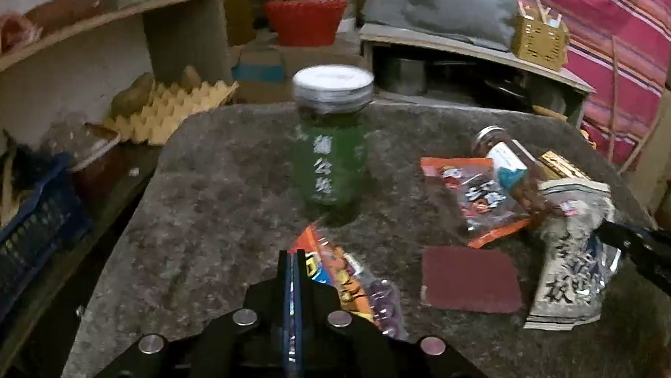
Operator: Am I right that the green jar is wider than 8 cm? Return a boolean.
Robot: False
Operator: Which is the more distant of the green jar and the basket near <303, 23>?
Robot: basket
Operator: Longest side of the green jar — how long, in centimeters? No need to be exact. Leave out the unit.
Robot: 11
